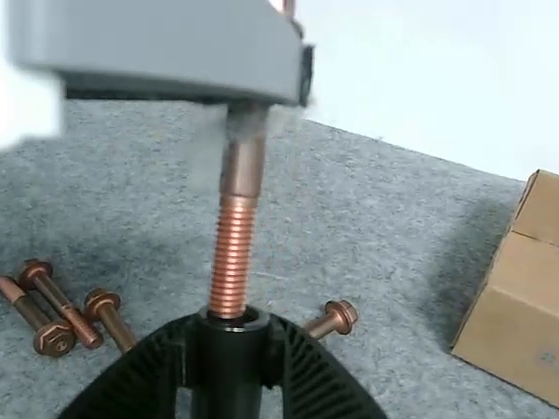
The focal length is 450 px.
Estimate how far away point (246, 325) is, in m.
0.112
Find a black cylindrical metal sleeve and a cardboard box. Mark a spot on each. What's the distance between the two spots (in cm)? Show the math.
Black cylindrical metal sleeve: pixel (228, 347), depth ~ 11.0 cm
Cardboard box: pixel (510, 334), depth ~ 21.3 cm
Difference across the image ~ 12.8 cm
Depth difference = 21.3 - 11.0 = 10.3 cm
Distance = sqrt(difference across the image**2 + depth difference**2) = sqrt(12.8**2 + 10.3**2) = 16.4 cm
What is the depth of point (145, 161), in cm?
40.2
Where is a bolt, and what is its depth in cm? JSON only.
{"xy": [35, 275], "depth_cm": 26.7}
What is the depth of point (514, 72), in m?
0.367
